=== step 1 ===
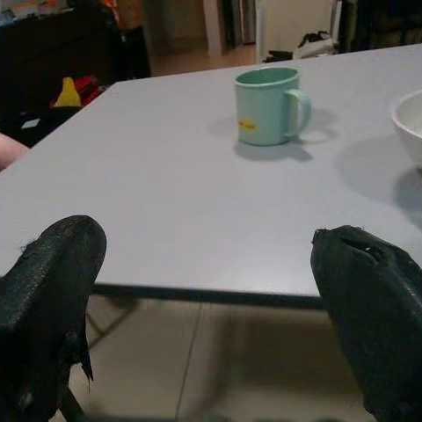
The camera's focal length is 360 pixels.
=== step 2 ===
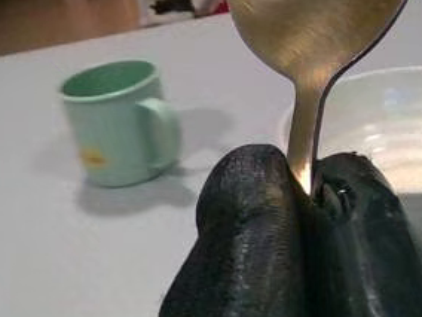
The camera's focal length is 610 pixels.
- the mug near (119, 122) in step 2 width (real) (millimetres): 74
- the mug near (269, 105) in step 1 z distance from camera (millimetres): 412
